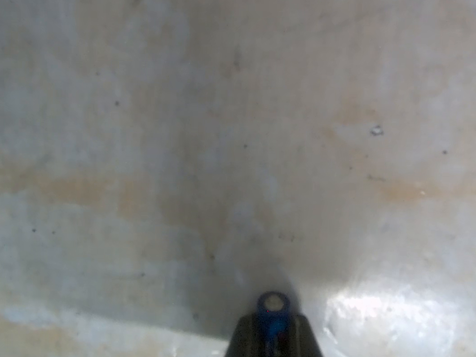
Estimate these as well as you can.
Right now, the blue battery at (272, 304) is 0.9 cm from the gripper tips.
